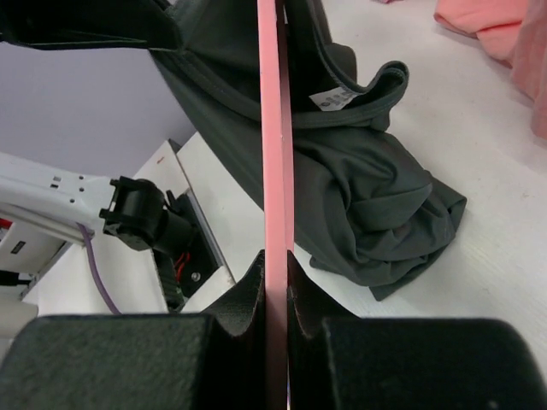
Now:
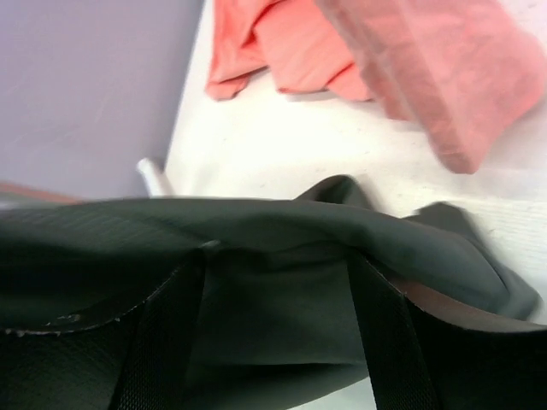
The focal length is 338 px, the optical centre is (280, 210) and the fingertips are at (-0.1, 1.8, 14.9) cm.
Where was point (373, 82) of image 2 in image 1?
[527, 40]
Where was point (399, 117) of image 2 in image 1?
[521, 85]
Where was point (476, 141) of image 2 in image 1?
out of view
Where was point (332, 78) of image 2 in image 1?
[489, 27]
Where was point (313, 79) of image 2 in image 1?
[471, 20]
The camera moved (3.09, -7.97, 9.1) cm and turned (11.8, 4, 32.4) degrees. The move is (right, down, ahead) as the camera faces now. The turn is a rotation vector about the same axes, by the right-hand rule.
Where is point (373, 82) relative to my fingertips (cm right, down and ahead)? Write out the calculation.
In image 1: (527, 40)
Lens distortion: too large to triangulate
Depth by eye: about 24.8 cm
Right of the camera = (x - centre x) * depth / focal length = (373 - 280) * 24.8 / 338 = 6.8 cm
Down from the camera = (y - centre y) * depth / focal length = (82 - 210) * 24.8 / 338 = -9.4 cm
From the fingertips = (right, down, depth) - fingertips = (6.8, -9.4, 24.8) - (-0.1, 1.8, 14.9) = (6.9, -11.2, 9.9) cm
Between the fingers? no
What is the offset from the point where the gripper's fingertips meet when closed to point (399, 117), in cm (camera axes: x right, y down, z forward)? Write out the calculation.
In image 1: (521, 85)
Lens distortion: too large to triangulate
Depth by eye: about 28.0 cm
Right of the camera: about 10.0 cm
Down from the camera: about -7.8 cm
From the fingertips = (right, down, depth) - fingertips = (10.0, -7.8, 28.0) - (-0.1, 1.8, 14.9) = (10.1, -9.6, 13.1) cm
Between the fingers? no
